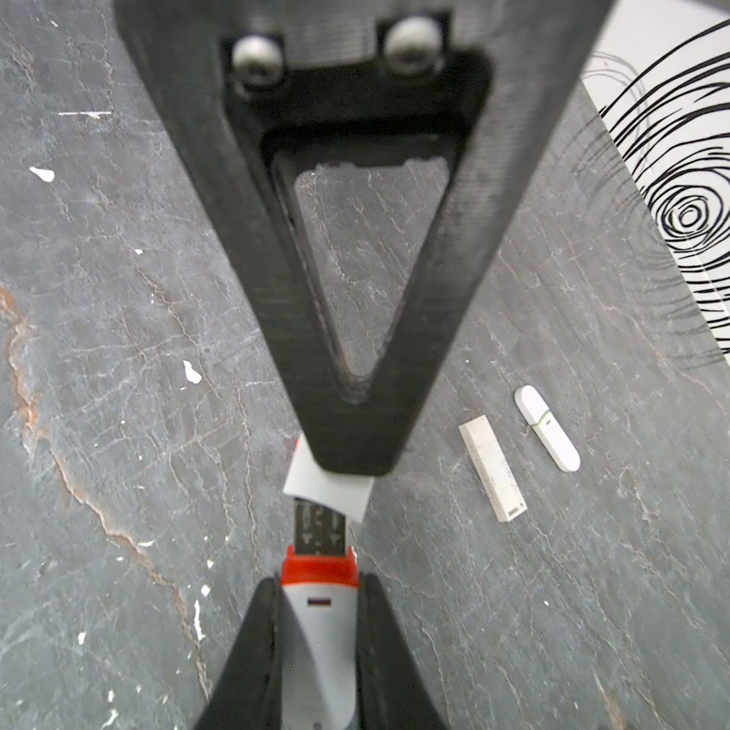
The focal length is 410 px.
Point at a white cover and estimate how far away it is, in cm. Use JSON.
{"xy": [327, 491], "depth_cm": 8.4}
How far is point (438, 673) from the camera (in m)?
0.196
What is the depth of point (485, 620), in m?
0.215
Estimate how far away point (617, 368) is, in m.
0.333
